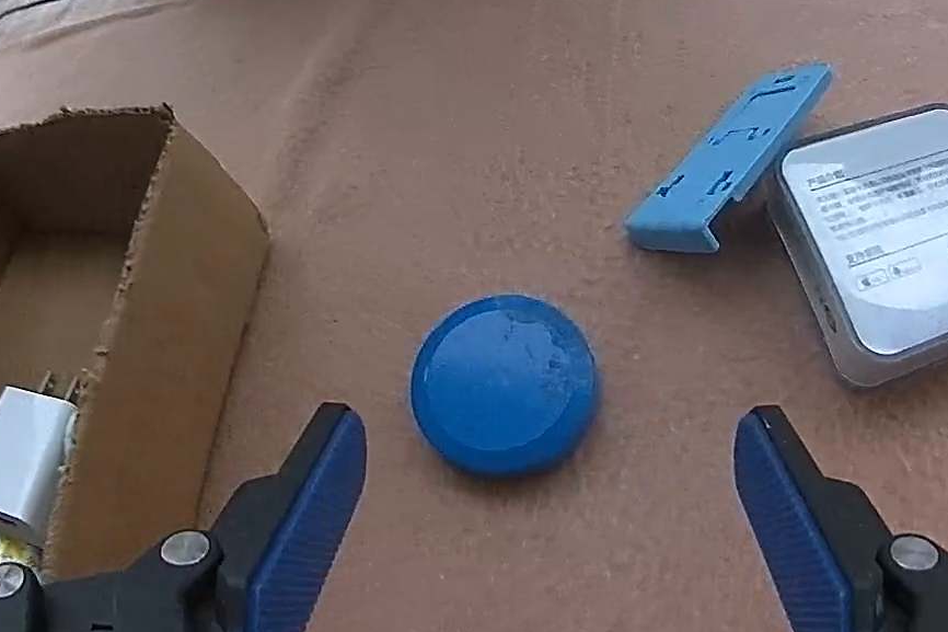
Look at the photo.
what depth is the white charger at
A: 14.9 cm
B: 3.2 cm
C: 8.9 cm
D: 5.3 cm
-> A
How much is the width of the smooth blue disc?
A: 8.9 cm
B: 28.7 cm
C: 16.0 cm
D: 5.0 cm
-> D
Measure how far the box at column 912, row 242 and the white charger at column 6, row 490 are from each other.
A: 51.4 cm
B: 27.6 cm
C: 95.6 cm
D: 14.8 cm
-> B
